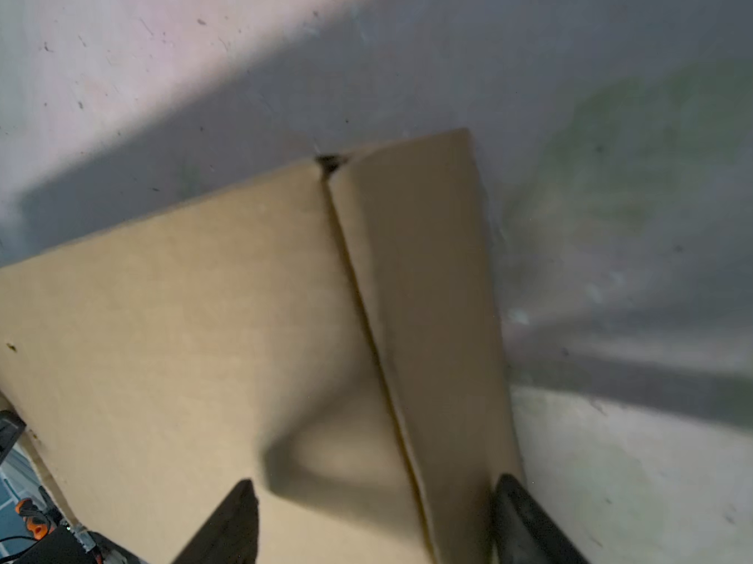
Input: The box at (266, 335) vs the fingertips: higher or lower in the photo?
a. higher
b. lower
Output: a. higher
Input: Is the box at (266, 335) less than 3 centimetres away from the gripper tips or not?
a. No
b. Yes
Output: a. No
